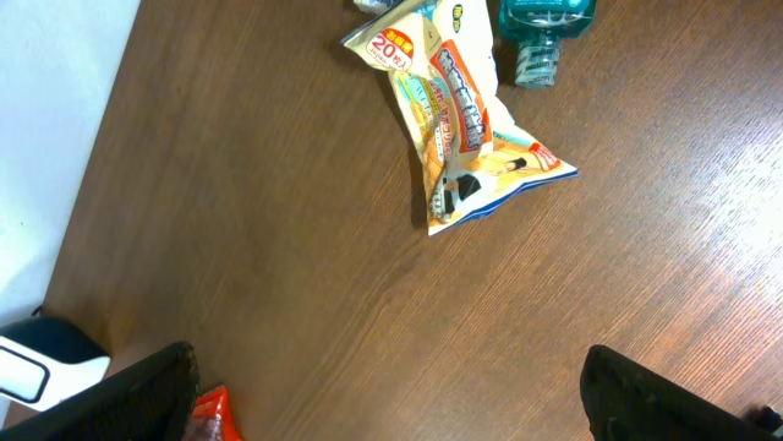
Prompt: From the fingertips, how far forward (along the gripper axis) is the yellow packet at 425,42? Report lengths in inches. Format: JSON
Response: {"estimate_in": 10.4}

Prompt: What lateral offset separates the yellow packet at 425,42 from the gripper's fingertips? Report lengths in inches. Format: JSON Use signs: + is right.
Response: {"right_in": 1.1}

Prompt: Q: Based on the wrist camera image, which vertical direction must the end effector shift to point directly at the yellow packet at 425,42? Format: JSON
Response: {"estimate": "up"}

